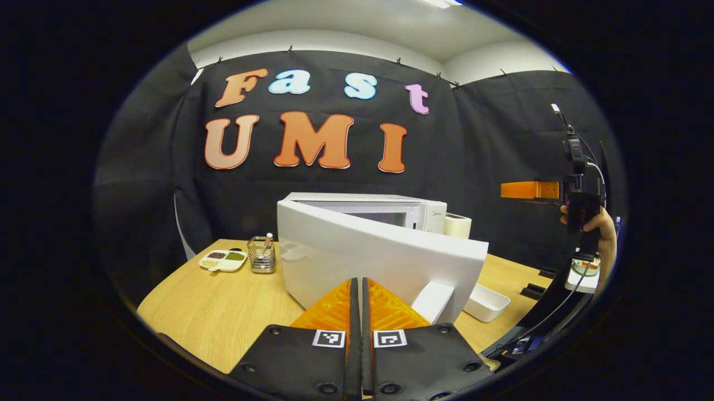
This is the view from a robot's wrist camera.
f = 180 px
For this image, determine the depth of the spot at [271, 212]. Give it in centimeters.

79.9cm.

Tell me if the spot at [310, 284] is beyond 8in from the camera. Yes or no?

Yes.

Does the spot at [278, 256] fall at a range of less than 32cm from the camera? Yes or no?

No.

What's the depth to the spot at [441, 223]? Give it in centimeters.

48.0cm.

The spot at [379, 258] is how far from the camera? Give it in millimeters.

155mm.

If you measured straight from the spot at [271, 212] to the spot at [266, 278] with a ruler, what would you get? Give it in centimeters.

44.3cm.

